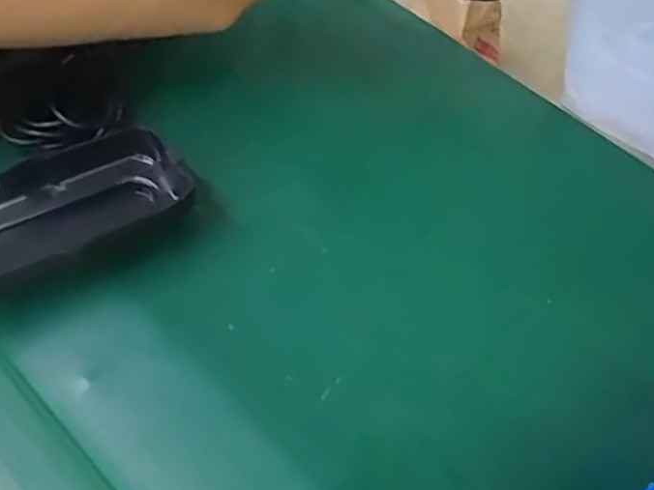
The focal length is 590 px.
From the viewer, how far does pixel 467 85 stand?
37.6cm

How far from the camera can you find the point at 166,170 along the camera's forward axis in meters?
0.285

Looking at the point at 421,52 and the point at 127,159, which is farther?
the point at 421,52

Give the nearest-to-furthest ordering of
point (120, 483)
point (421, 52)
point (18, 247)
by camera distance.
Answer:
point (120, 483) → point (18, 247) → point (421, 52)

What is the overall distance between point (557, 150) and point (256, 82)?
0.188 metres

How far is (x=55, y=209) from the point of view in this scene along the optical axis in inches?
10.87

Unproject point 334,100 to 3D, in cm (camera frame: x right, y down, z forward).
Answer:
(0.5, -8.9, 36.0)

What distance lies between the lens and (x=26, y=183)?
0.883 feet

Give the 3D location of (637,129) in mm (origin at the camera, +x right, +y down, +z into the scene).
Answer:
(179, -66, 331)

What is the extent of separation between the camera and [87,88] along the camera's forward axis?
31.4 centimetres

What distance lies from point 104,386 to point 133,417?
0.057 feet

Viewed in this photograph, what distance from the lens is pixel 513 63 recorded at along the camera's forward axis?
1.225m

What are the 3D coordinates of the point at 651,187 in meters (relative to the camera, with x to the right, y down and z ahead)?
(0.190, -0.034, 0.336)

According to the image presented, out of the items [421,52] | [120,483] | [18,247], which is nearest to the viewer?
[120,483]

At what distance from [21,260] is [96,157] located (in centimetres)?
5.6

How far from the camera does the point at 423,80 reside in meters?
0.376

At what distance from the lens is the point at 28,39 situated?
0.877 ft

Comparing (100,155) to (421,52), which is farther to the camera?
(421,52)

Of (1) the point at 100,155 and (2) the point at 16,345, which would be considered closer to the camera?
(2) the point at 16,345

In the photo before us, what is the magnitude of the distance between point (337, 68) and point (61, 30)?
164mm

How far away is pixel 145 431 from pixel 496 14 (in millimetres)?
1087

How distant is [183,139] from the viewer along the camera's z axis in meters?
0.309
